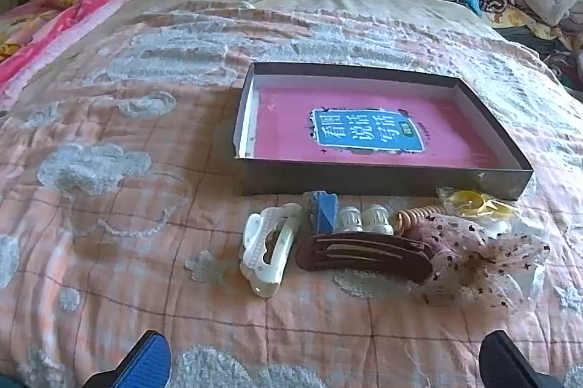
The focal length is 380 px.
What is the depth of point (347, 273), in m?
0.297
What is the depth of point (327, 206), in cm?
28.8
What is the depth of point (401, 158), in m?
0.398
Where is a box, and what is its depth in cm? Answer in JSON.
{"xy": [371, 182], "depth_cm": 34.2}
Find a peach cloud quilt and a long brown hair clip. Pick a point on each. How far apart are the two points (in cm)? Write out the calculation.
Peach cloud quilt: pixel (261, 326), depth ≈ 26.1 cm
Long brown hair clip: pixel (362, 256), depth ≈ 29.2 cm
Offset in the image plane ≈ 8.9 cm
Depth offset = 29.2 - 26.1 = 3.1 cm
Total distance = √(offset in the image plane² + depth offset²) = √(8.9² + 3.1²) = 9.4 cm
